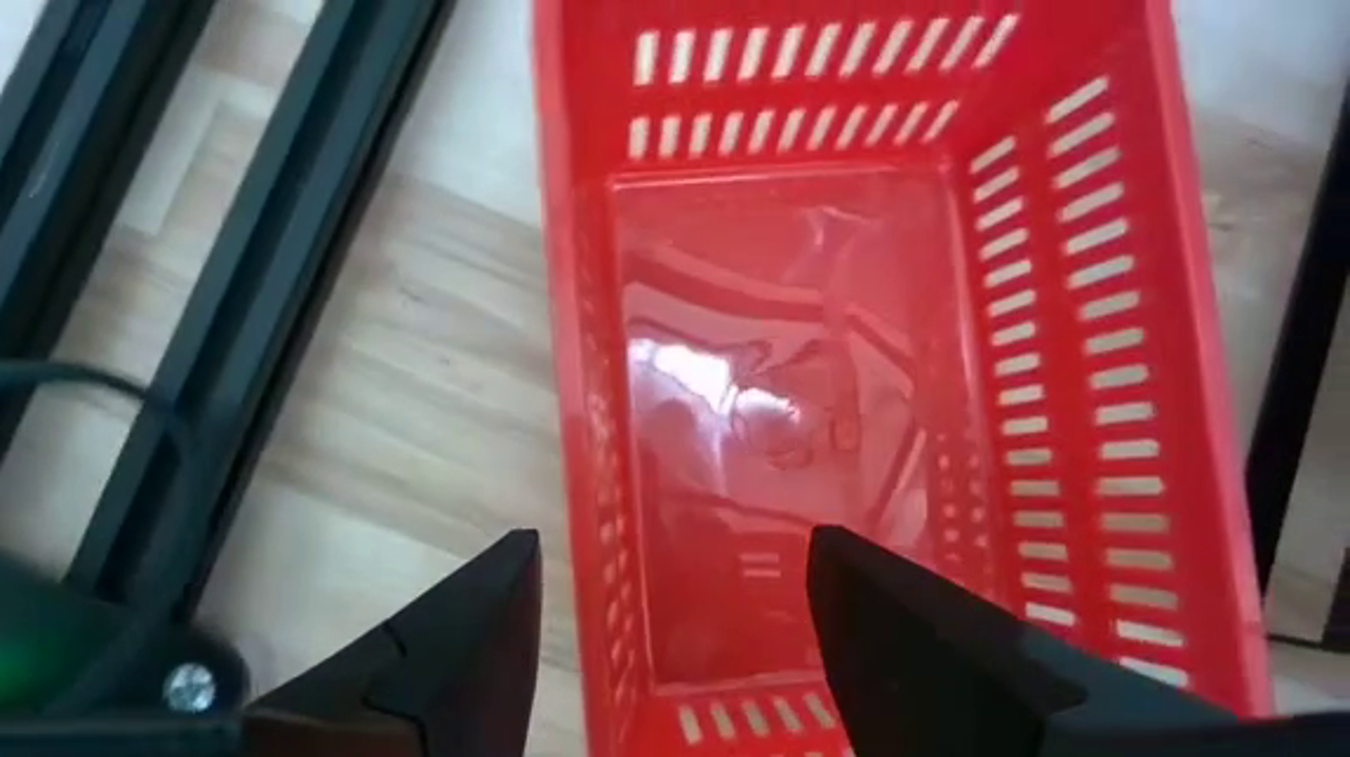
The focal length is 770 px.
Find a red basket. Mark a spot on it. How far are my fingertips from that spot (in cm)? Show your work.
Where the fingertips would meet: pixel (675, 564), depth ≈ 11.0 cm
Red basket: pixel (887, 332), depth ≈ 18.9 cm
Ahead = object depth - fingertip depth = 18.9 - 11.0 = 7.9 cm
Right of the fingertips ≈ 6.0 cm
Down from the fingertips ≈ -4.4 cm
Straight-line distance = √(ahead² + right² + down²) = √(7.9² + 6.0² + (-4.4)²) = 10.9 cm
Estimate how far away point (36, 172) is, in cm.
16.6
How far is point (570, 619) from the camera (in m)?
0.182
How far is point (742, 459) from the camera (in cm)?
18.5
